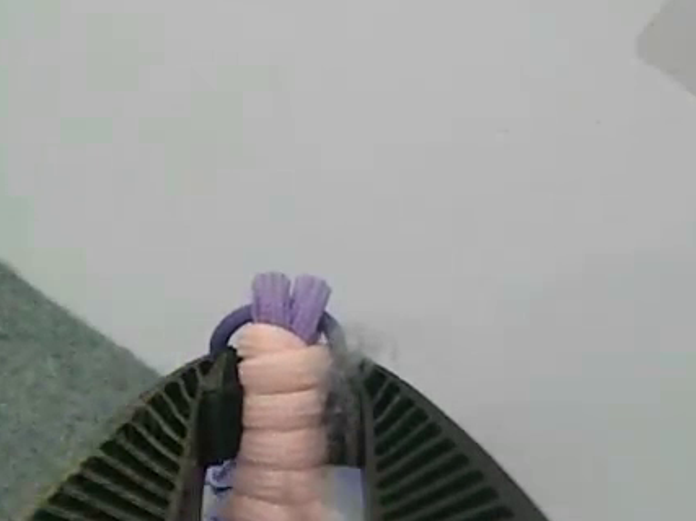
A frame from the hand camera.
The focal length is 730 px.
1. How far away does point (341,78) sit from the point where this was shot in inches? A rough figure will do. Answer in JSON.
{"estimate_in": 16}
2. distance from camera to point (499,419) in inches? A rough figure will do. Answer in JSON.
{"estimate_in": 18}
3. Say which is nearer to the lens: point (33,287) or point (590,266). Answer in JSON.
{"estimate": "point (590,266)"}
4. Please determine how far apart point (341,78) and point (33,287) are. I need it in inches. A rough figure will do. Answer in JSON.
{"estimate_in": 11}
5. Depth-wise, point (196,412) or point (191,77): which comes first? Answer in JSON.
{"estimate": "point (196,412)"}
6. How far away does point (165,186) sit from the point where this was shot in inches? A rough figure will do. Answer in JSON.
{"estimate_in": 18}
